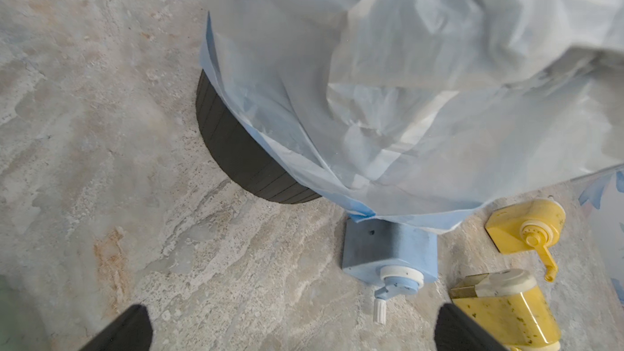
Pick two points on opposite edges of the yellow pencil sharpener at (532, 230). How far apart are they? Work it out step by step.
Real span ≈ 8.2 cm
Endpoints: (520, 251), (551, 199)
Span in pixels = √((551 − 520)² + (251 − 199)²) = 61 px
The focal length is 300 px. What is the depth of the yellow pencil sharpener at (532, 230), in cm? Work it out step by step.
Depth = focal length × real span ÷ span in pixels = 300 × 8.2 ÷ 61 = 40.3 cm
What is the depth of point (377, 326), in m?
0.297
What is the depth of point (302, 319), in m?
0.262
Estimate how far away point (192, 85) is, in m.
0.302
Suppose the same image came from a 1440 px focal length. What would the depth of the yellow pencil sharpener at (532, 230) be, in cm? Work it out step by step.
Depth = focal length × real span ÷ span in pixels = 1440 × 8.2 ÷ 61 = 193.6 cm
